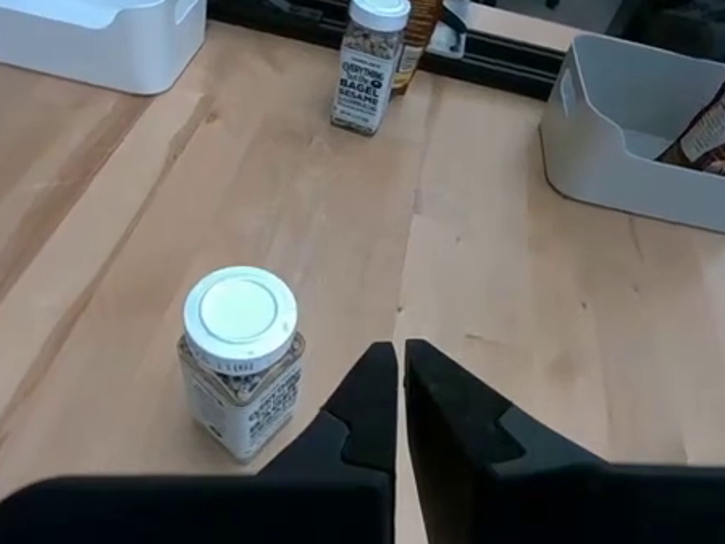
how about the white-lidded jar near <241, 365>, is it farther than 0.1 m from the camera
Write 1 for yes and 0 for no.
1
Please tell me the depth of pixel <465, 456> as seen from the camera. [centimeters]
6.3 cm
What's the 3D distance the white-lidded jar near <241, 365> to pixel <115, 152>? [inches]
10.8 in
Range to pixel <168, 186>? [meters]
0.381 m
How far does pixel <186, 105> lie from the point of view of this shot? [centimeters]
44.1 cm
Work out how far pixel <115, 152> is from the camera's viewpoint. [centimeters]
39.2 cm
